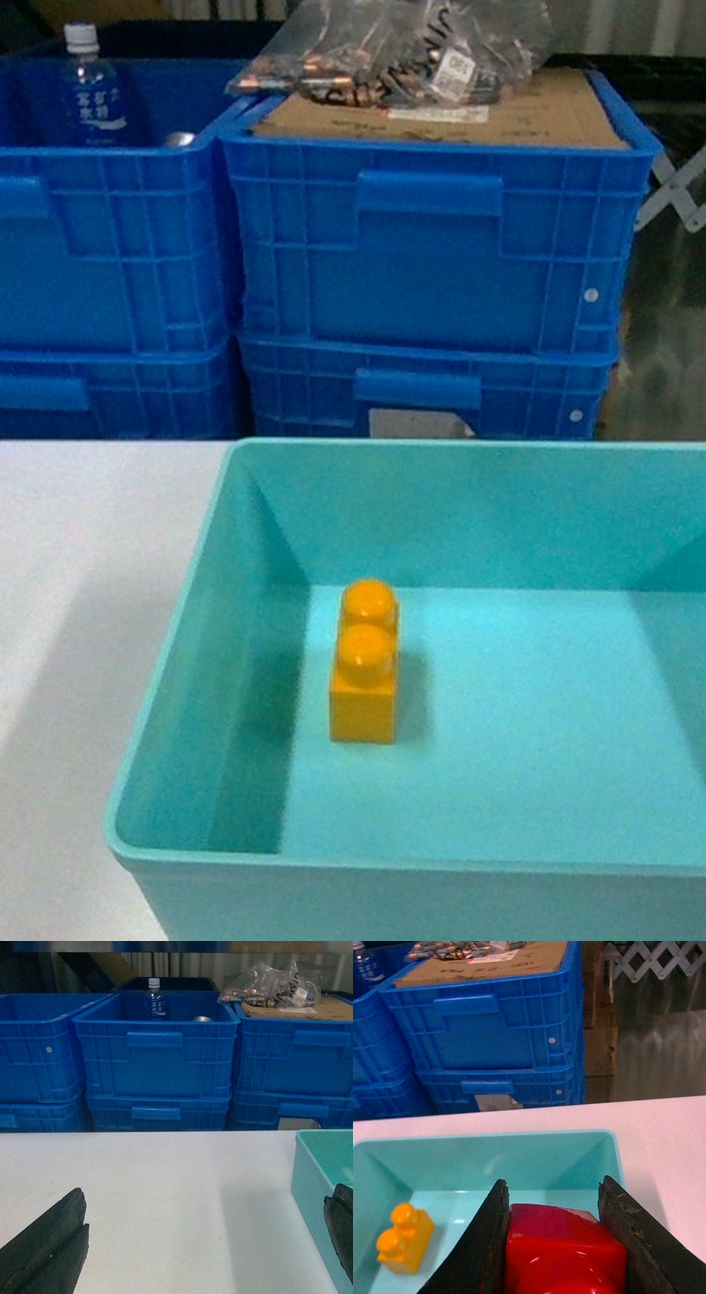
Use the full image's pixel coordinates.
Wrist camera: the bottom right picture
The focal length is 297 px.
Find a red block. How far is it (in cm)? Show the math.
Position in the image: (563, 1249)
Endpoints: (506, 1249), (626, 1249)
Size in pixels = 626 - 506 = 120 px
Physical size: about 3.2 cm
Distance from the camera = focal length * physical size / size in pixels = 297 * 3.2 / 120 = 7.9 cm
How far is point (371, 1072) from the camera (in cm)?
56.1
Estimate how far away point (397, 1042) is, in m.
0.560
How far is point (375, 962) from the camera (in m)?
0.755
